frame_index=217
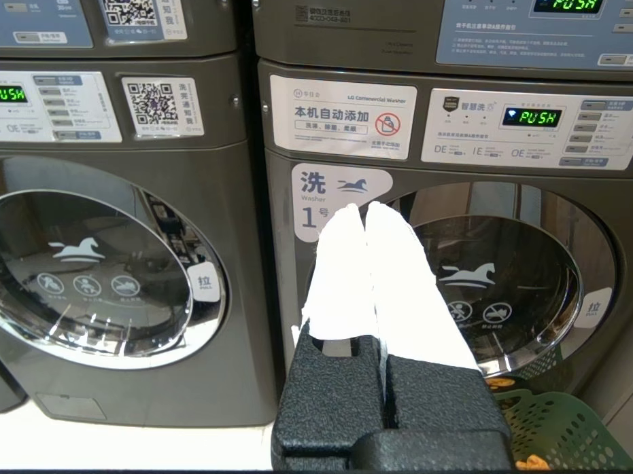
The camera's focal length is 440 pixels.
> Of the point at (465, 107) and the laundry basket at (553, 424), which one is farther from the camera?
The laundry basket at (553, 424)
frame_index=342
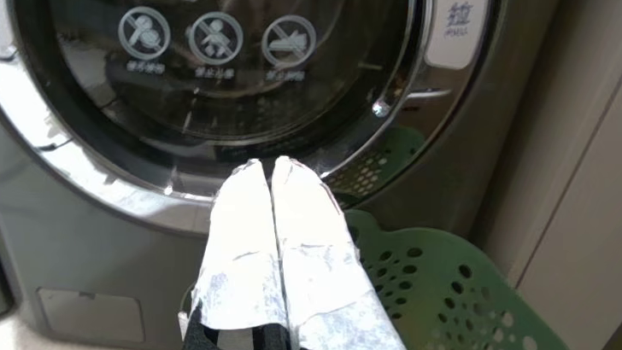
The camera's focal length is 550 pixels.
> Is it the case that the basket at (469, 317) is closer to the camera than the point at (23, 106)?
No
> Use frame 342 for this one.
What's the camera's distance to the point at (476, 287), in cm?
73.8 cm
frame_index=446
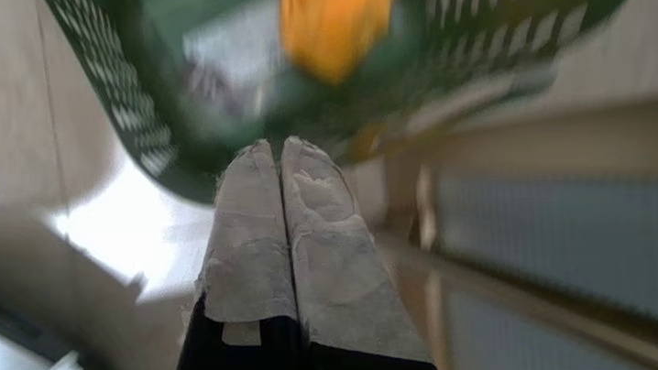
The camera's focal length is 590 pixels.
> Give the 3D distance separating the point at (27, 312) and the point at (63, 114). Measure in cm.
23.1 cm
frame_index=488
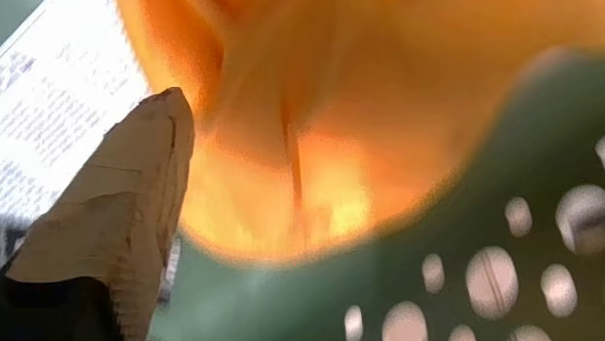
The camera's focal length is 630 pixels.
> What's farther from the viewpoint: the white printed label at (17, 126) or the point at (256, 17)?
The white printed label at (17, 126)
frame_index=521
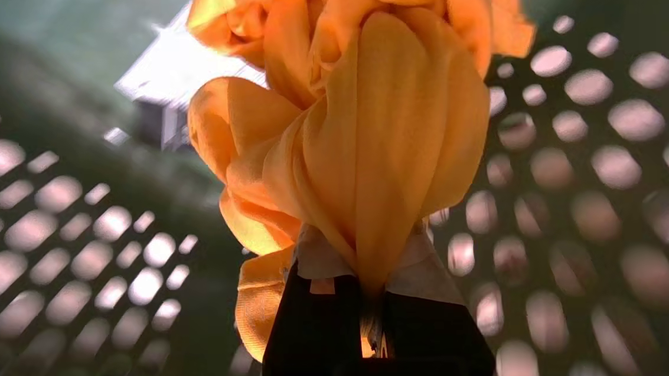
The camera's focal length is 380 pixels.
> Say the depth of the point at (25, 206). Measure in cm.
23.6 cm
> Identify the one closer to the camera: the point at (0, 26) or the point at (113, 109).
The point at (0, 26)
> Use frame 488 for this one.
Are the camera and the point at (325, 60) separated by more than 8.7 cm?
Yes
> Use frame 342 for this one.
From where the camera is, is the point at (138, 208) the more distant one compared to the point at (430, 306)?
No
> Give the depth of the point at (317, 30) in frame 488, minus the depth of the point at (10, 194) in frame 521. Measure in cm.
-7.4 cm
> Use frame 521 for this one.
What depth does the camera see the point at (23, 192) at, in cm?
23.6 cm
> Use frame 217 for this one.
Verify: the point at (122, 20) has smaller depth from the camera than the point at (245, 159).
Yes
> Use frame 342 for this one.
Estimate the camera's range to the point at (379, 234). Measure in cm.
71.9 cm
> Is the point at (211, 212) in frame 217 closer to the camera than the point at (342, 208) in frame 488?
No
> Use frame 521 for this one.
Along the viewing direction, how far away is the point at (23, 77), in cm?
24.3 cm
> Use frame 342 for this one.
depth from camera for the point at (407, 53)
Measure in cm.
60.0 cm
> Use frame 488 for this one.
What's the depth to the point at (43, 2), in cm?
21.2 cm
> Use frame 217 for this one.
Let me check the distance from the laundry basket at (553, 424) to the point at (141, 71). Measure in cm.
109.6 cm
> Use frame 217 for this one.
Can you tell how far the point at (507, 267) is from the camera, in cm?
75.3 cm
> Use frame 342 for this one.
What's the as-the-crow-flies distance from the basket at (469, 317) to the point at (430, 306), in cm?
6.0 cm
